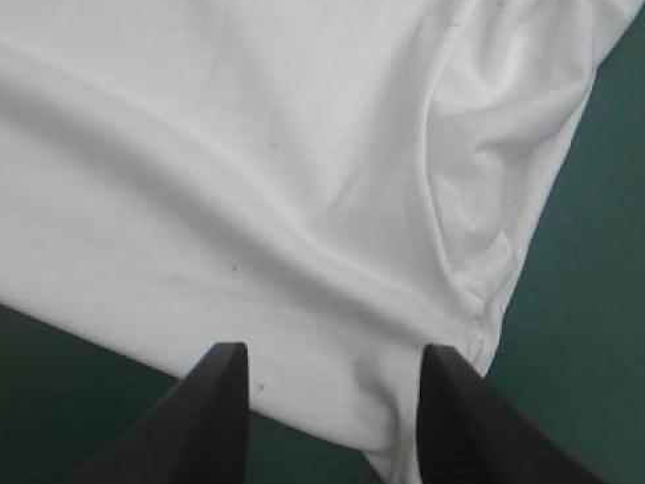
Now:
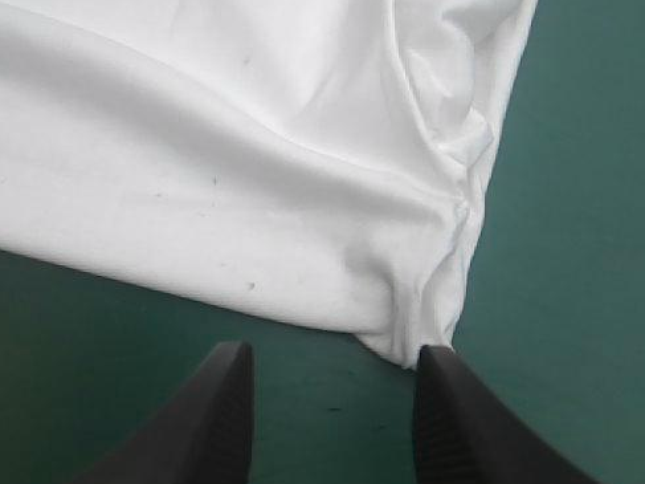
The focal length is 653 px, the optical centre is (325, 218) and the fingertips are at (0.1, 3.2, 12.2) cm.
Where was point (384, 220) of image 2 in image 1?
[396, 343]
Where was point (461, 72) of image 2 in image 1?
[490, 205]
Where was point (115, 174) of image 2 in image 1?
[138, 249]
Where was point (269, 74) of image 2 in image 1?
[295, 164]
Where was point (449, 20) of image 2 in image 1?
[482, 151]
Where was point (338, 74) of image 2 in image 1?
[365, 179]
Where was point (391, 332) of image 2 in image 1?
[392, 457]
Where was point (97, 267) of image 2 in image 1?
[116, 344]
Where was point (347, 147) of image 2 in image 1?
[367, 260]
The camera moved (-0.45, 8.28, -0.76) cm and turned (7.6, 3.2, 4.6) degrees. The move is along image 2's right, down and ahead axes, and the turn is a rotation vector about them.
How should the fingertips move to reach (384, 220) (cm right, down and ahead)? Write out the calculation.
In image 1: (396, 343)
Lens distortion: small
Corrected for the turn = (396, 343) rotated by (-7.6, -3.2, -4.6) degrees = (375, 430)
Parallax in y = 430 - 220 = 210 px
Pixels from centre = 430 - 218 = 212 px
Depth = (focal length × move down - pixels from centre × move ahead) / parallax = (653 × 8.28 - 212 × (-0.76)) / 210 = (5406.84 - (-161.12)) / 210 = 5567.96 / 210 = 26.5 cm
Right of the camera = (x - centre x) × depth / focal length = (384 - 325) × 26.5 / 653 = 2.4 cm
Down from the camera = (y - centre y) × depth / focal length = (220 - 218) × 26.5 / 653 = 0.1 cm
Offset = (right, down, depth) - fingertips = (2.4, 0.1, 26.5) - (0.1, 3.2, 12.2) = (2.3, -3.1, 14.3) cm
Between the fingers? no
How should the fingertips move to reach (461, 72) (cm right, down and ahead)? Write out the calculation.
In image 1: (490, 205)
Lens distortion: small
Corrected for the turn = (490, 205) rotated by (-7.6, -3.2, -4.6) degrees = (454, 280)
Parallax in y = 280 - 72 = 208 px
Pixels from centre = 280 - 218 = 62 px
Depth = (focal length × move down - pixels from centre × move ahead) / parallax = (653 × 8.28 - 62 × (-0.76)) / 208 = (5406.84 - (-47.12)) / 208 = 5453.96 / 208 = 26.2 cm
Right of the camera = (x - centre x) × depth / focal length = (461 - 325) × 26.2 / 653 = 5.5 cm
Down from the camera = (y - centre y) × depth / focal length = (72 - 218) × 26.2 / 653 = -5.9 cm
Offset = (right, down, depth) - fingertips = (5.5, -5.9, 26.2) - (0.1, 3.2, 12.2) = (5.4, -9.1, 14.0) cm
Between the fingers? no
